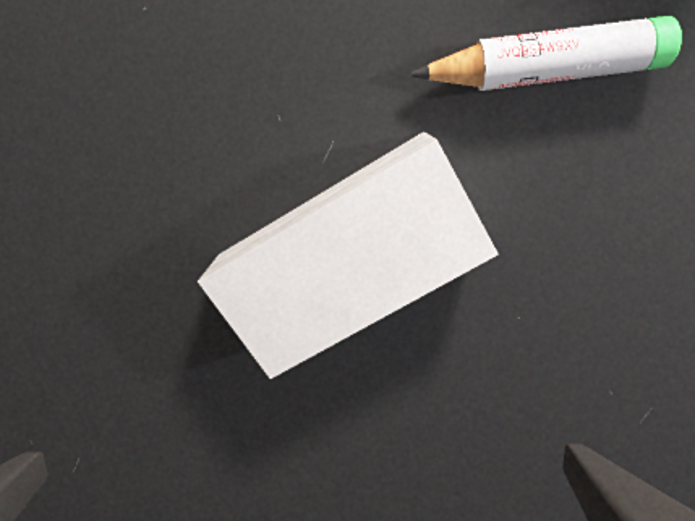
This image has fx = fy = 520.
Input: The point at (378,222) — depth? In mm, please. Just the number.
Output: 196
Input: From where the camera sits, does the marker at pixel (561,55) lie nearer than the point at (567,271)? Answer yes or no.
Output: Yes.
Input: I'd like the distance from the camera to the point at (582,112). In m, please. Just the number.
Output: 0.215
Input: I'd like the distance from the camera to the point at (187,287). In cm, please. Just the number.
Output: 24.2
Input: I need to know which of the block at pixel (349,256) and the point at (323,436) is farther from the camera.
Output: point at (323,436)
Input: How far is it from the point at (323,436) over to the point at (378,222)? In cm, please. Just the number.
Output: 12.9
